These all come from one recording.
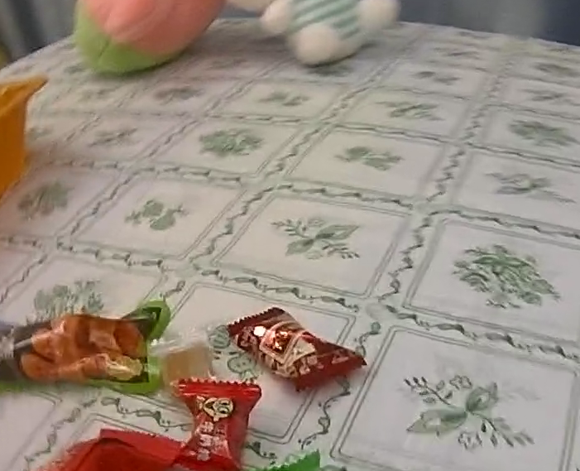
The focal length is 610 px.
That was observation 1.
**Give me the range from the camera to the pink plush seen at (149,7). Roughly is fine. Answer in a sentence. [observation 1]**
Judging by eye, the pink plush seen at (149,7) is 516 millimetres from the camera.

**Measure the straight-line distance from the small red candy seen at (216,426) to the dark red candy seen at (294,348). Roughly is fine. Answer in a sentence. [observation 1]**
The Euclidean distance from the small red candy seen at (216,426) to the dark red candy seen at (294,348) measures 48 millimetres.

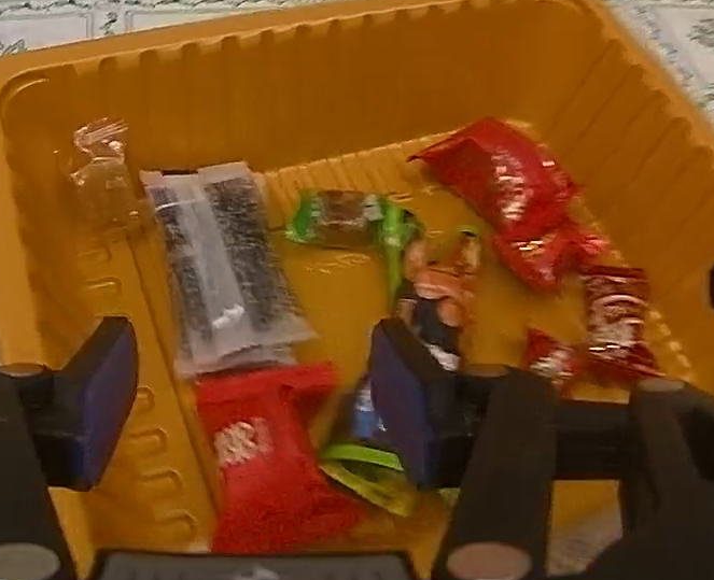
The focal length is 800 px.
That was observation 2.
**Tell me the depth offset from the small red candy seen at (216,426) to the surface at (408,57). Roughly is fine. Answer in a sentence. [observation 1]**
The surface at (408,57) is farther from the camera than the small red candy seen at (216,426) by 367 millimetres.

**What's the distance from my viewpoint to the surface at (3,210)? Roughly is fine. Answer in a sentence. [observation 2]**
The depth of the surface at (3,210) is 226 millimetres.

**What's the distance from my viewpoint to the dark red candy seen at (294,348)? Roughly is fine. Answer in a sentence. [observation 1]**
The depth of the dark red candy seen at (294,348) is 239 millimetres.

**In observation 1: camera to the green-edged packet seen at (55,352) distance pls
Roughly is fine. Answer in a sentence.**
The distance from the camera to the green-edged packet seen at (55,352) comes out to 245 millimetres.

